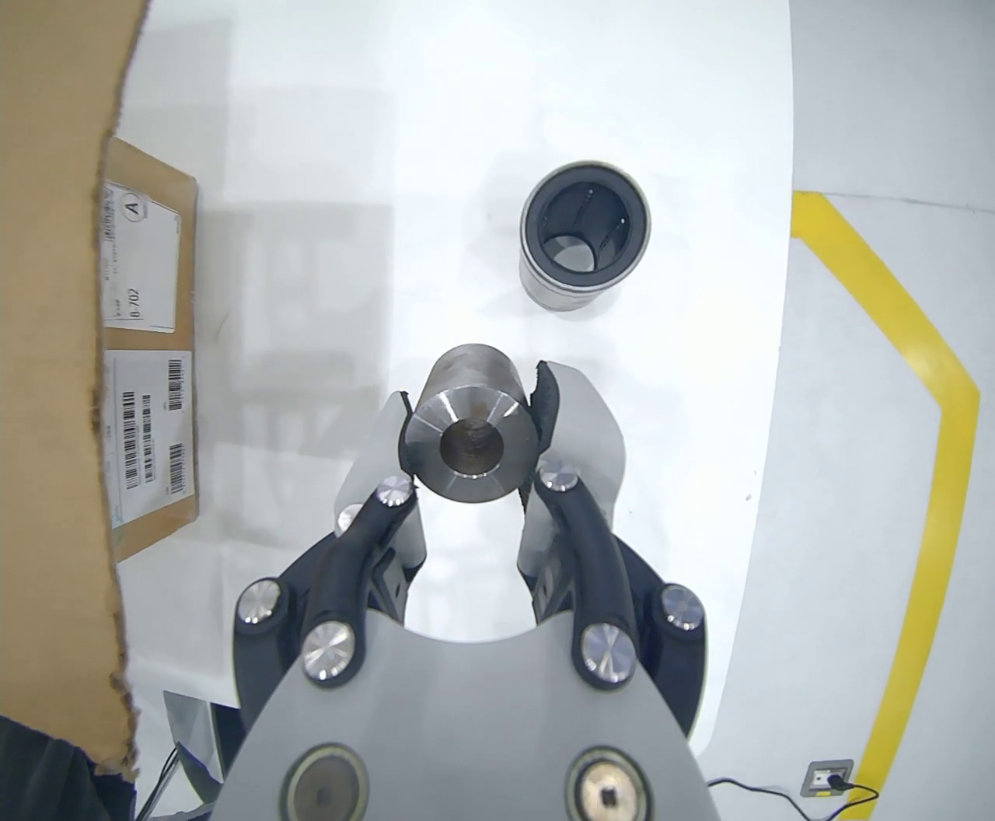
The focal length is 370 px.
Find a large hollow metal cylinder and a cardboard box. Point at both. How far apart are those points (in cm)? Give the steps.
Large hollow metal cylinder: pixel (471, 443), depth ≈ 9.9 cm
Cardboard box: pixel (150, 204), depth ≈ 19.8 cm
Gap across the image ≈ 22.2 cm
Depth gap = 19.8 - 9.9 = 9.9 cm
Straight-line distance = √(gap across the image² + depth gap²) = √(22.2² + 9.9²) = 24.3 cm
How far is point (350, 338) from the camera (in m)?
0.23
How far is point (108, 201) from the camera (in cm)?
17.4
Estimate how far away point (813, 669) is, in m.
0.76
